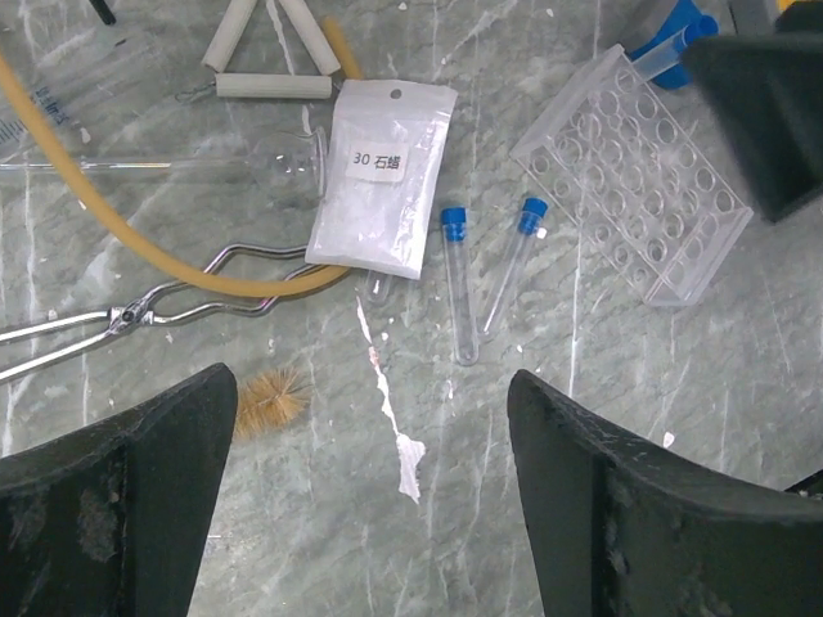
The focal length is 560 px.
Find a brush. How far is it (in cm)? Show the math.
Position in the image: (275, 395)
Edge pixels: (257, 377), (276, 427)
Apparent span = sqrt((276 - 257)^2 + (427 - 377)^2) = 53 px
True span ≈ 2.5 cm
Distance = focal length * true span / apparent span = 560 * 2.5 / 53 = 26.4 cm
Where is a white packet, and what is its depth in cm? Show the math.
Position in the image: (392, 115)
Edge pixels: (362, 268), (400, 81)
Apparent span = sqrt((400 - 362)^2 + (268 - 81)^2) = 191 px
True span ≈ 9.5 cm
Distance = focal length * true span / apparent span = 560 * 9.5 / 191 = 27.9 cm
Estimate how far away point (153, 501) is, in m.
0.098
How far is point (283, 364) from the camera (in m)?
0.276
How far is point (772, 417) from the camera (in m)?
0.385
